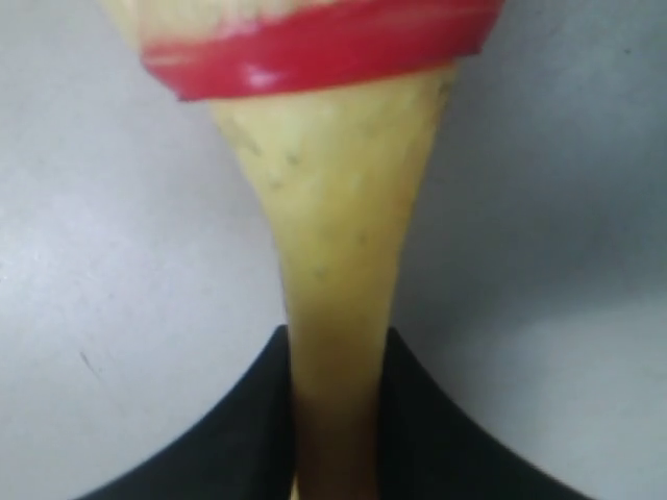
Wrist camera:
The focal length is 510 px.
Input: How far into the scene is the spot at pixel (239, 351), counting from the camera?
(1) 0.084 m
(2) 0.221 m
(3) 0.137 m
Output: (3) 0.137 m
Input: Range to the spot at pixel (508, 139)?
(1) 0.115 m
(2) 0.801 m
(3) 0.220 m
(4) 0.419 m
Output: (1) 0.115 m
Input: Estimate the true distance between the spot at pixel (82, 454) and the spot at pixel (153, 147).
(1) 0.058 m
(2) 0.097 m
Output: (2) 0.097 m
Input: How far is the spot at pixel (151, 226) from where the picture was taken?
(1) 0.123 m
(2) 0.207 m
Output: (1) 0.123 m
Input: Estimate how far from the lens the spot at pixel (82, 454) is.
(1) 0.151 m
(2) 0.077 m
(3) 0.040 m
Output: (1) 0.151 m
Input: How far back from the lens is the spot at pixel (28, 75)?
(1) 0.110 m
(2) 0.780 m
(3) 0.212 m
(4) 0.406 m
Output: (1) 0.110 m
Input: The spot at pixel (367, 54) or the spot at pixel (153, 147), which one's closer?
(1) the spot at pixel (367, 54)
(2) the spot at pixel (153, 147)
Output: (1) the spot at pixel (367, 54)
